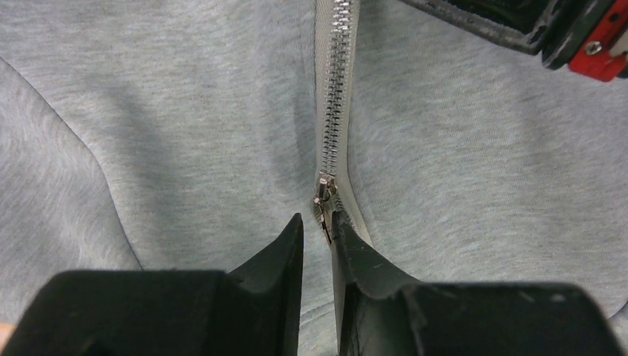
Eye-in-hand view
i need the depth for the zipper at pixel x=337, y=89 12.6 centimetres
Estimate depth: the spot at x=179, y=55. 18.0 centimetres
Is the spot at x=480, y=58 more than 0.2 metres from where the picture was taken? no
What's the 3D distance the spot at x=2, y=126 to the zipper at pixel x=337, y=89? 19.5 centimetres
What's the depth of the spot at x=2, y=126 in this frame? 18.0 centimetres
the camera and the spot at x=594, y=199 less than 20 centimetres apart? yes
